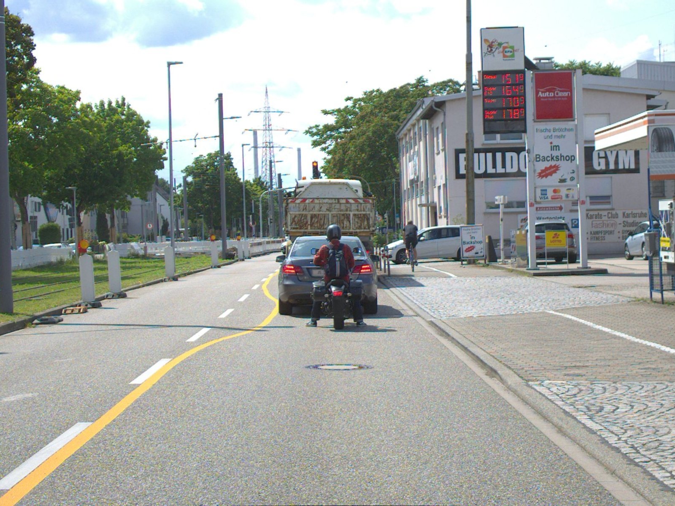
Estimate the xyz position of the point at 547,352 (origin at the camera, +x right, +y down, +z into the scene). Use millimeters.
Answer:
(2483, 1169, 17100)

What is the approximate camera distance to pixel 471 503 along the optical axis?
316 inches

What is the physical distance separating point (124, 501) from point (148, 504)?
14 centimetres

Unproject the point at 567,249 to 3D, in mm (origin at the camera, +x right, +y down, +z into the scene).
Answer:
(8389, -119, 52741)

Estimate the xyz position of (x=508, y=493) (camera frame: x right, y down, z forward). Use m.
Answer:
(1.00, 1.39, 8.42)

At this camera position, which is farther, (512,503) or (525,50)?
(525,50)

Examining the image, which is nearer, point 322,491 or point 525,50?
point 322,491

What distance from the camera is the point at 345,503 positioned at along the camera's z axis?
26.6ft

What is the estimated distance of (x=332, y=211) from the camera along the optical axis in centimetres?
3970

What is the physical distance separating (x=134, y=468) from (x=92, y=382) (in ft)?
19.1

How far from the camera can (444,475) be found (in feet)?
29.5

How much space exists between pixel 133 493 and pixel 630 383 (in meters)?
6.77

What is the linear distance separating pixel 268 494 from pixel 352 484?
555mm

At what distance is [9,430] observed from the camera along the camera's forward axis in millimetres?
11110

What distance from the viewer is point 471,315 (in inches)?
1007

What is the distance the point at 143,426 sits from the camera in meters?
11.3

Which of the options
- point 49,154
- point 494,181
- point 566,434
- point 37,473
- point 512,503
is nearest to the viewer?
point 512,503

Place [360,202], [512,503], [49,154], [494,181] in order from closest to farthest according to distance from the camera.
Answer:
1. [512,503]
2. [360,202]
3. [494,181]
4. [49,154]

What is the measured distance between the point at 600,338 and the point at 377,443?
9.17 metres

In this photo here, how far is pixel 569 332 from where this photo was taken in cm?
1999

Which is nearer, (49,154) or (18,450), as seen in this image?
(18,450)

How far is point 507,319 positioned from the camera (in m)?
23.3

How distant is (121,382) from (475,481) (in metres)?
6.59
